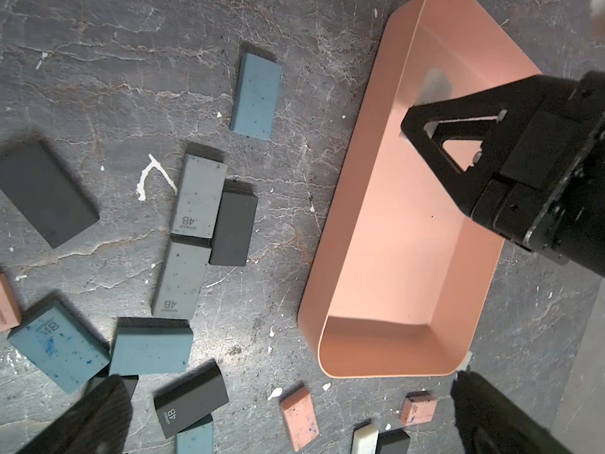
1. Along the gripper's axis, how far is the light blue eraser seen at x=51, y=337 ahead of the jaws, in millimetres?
That'd be 63 mm.
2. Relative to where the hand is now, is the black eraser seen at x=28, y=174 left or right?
Left, as far as I can tell.
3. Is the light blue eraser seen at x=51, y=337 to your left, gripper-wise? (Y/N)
Y
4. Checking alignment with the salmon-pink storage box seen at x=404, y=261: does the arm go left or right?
Right!
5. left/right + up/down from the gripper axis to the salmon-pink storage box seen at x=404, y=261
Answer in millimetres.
Go 103 mm right and 90 mm down.
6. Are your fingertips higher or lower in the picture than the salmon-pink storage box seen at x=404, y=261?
In the picture, the fingertips appear lower than the salmon-pink storage box seen at x=404, y=261.
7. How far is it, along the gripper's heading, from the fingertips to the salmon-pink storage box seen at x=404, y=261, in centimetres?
Around 18.9 cm to go.
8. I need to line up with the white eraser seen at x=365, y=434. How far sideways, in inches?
From here, 2.7 in right.
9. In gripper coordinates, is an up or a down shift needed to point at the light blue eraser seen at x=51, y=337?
Shift down.
